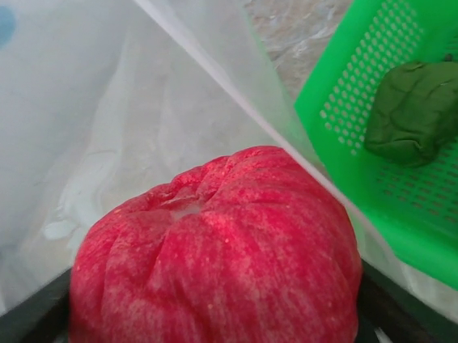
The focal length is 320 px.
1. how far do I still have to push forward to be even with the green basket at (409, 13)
8.9 inches.
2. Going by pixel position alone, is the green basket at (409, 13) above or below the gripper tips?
Above.
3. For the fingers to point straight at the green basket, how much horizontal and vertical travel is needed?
6.4 inches to the right and 2.4 inches up.
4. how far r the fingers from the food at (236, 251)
1.3 inches.
